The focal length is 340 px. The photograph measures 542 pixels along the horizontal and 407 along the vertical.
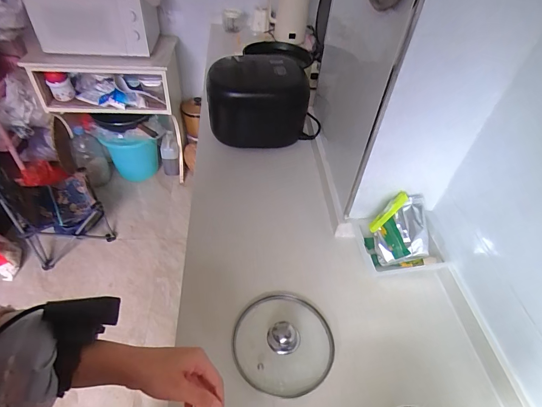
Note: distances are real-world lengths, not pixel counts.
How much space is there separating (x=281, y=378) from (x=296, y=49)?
132.7 cm

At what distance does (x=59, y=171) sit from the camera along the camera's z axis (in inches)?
63.02

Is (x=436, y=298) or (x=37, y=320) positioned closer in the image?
(x=37, y=320)

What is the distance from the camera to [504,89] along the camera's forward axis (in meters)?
0.55

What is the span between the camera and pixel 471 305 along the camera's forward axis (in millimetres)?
611

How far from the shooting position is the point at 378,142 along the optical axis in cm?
61.1

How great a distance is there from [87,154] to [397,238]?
1.53m

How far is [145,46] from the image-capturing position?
1.34 meters

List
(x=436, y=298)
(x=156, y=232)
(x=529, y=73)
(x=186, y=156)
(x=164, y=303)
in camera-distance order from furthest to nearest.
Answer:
(x=186, y=156)
(x=156, y=232)
(x=164, y=303)
(x=436, y=298)
(x=529, y=73)

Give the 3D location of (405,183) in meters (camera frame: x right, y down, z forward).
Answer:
(0.279, -0.042, 0.692)

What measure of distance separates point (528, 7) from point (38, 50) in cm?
162.5

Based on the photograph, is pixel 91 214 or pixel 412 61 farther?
pixel 91 214

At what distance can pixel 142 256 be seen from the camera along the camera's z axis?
152.6 centimetres

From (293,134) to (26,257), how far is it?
124.0cm

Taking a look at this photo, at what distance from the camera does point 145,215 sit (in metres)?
1.67

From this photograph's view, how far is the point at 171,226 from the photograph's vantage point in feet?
5.39

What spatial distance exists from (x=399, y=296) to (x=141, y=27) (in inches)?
50.49

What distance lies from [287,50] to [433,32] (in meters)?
1.02

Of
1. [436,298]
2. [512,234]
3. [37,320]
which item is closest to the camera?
[37,320]

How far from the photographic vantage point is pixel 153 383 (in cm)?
35.1

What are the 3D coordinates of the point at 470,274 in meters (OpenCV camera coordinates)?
(0.379, 0.135, 0.638)

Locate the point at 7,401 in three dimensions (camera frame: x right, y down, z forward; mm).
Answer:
(-242, 181, 307)

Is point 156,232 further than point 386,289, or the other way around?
point 156,232
